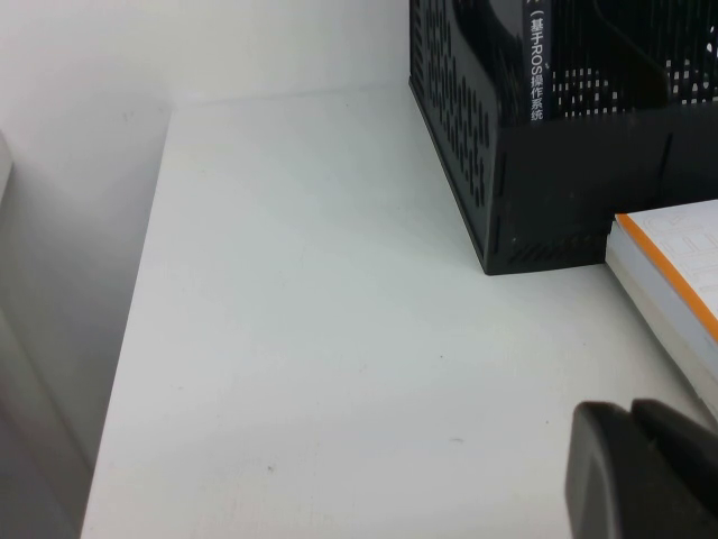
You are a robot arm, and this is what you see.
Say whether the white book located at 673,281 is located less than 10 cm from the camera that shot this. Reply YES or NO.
NO
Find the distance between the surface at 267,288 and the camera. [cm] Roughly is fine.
39 cm
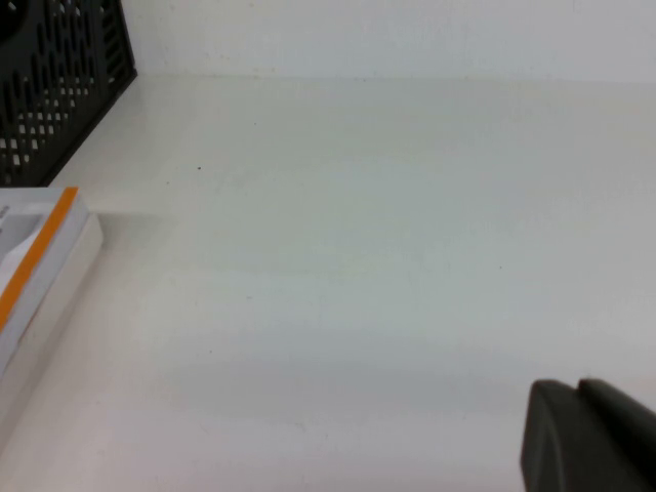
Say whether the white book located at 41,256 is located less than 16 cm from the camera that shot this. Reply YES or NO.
NO
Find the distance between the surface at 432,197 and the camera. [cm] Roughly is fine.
43 cm
